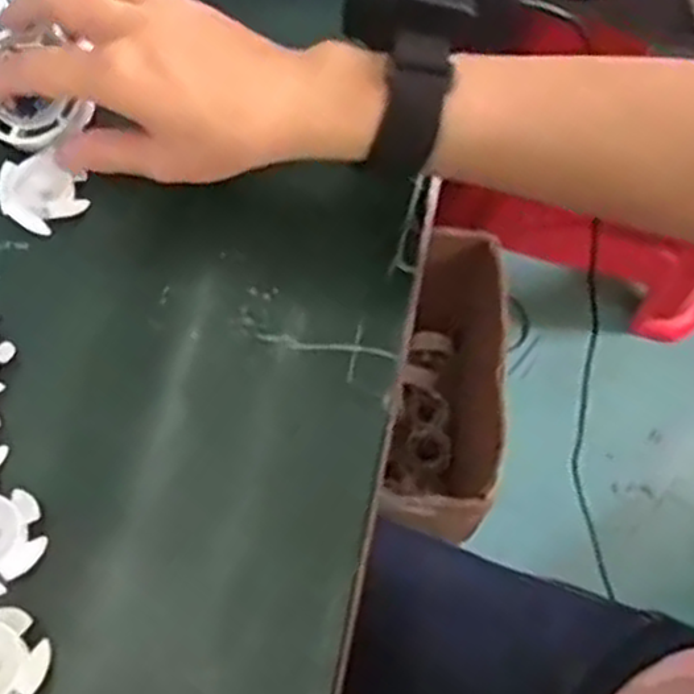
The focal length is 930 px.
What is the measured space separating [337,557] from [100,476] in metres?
0.098

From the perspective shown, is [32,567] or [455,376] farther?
[455,376]

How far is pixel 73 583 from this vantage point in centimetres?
35.2

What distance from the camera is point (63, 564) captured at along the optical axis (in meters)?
0.354

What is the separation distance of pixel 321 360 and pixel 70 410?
107 millimetres

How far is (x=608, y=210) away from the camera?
396 millimetres

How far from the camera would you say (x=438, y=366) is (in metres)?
1.151

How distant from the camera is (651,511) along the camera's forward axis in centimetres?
116.5

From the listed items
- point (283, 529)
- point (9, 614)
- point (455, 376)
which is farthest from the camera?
point (455, 376)

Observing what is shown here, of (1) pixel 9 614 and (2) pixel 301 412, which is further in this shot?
(2) pixel 301 412

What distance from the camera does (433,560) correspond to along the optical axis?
56.1cm

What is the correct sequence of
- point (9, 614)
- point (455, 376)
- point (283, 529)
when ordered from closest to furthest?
1. point (9, 614)
2. point (283, 529)
3. point (455, 376)

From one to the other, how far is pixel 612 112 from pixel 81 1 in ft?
0.726

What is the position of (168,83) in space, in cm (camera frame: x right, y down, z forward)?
(-7.0, -10.4, 35.7)

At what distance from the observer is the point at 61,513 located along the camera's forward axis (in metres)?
0.361

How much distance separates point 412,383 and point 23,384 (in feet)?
2.595

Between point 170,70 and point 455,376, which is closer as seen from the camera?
point 170,70

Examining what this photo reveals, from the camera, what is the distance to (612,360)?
120.2 cm

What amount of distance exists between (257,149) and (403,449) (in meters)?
0.764

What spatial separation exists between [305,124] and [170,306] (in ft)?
0.337

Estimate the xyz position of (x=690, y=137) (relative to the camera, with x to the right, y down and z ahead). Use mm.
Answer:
(130, -81, 371)

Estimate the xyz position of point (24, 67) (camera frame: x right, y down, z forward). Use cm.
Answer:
(-13.9, -12.0, 38.2)

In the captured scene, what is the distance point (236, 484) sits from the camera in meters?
0.375
